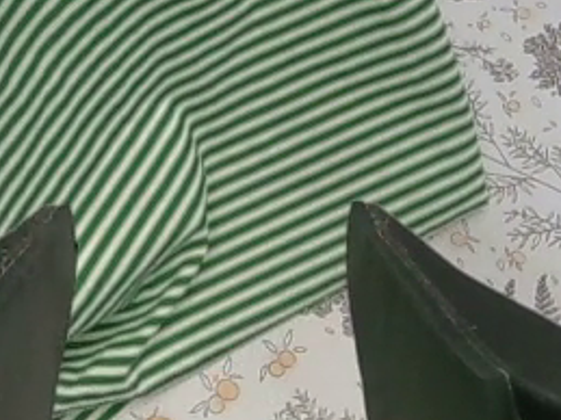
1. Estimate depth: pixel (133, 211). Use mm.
around 408 mm
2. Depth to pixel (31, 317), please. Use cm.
around 11.4 cm
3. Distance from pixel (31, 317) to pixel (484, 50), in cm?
around 48.5 cm
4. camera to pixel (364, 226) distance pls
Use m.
around 0.135 m
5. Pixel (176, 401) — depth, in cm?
around 48.0 cm
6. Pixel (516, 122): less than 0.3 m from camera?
no
